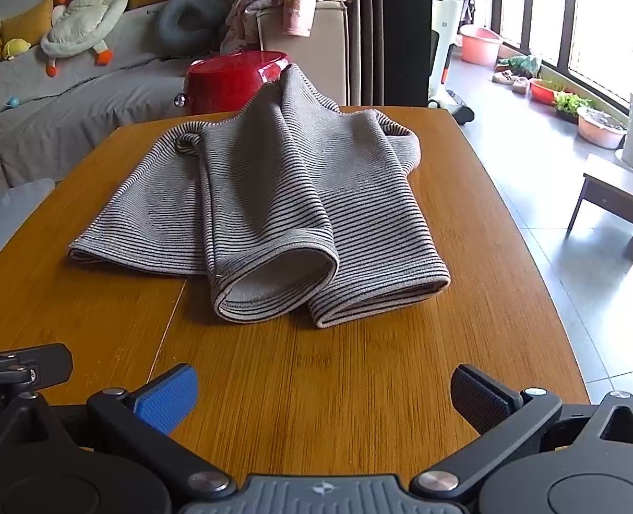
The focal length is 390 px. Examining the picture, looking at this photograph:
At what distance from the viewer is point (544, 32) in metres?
2.475

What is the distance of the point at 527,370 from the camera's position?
0.663ft

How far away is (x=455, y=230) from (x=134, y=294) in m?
0.260

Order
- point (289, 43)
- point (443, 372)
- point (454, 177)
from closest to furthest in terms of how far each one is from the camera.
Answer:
point (443, 372)
point (454, 177)
point (289, 43)

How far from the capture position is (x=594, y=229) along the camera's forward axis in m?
1.181

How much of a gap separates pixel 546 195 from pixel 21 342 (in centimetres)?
162.4

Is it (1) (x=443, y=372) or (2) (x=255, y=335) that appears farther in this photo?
(2) (x=255, y=335)

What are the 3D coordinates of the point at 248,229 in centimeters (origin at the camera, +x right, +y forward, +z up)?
(-5.2, 29.7, 2.1)

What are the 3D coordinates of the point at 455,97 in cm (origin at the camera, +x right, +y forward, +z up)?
(77.7, 197.7, 91.2)

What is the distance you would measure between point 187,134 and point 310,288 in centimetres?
28.9

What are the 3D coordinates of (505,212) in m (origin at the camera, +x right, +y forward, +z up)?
(0.172, 0.325, 0.042)

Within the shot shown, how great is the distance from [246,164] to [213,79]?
0.462m

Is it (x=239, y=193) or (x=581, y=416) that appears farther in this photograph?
(x=239, y=193)

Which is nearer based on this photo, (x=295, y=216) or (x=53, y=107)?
(x=295, y=216)

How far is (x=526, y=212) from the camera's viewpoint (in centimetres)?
125.3

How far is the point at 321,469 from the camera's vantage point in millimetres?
170

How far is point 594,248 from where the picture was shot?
3.625 feet

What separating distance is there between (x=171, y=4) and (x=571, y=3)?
269.0 centimetres

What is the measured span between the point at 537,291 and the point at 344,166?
190 millimetres

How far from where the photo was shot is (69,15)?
1301 millimetres

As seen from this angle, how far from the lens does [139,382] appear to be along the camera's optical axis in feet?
0.696

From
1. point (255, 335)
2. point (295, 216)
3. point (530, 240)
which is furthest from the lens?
point (530, 240)

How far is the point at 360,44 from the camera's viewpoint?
1.047 meters
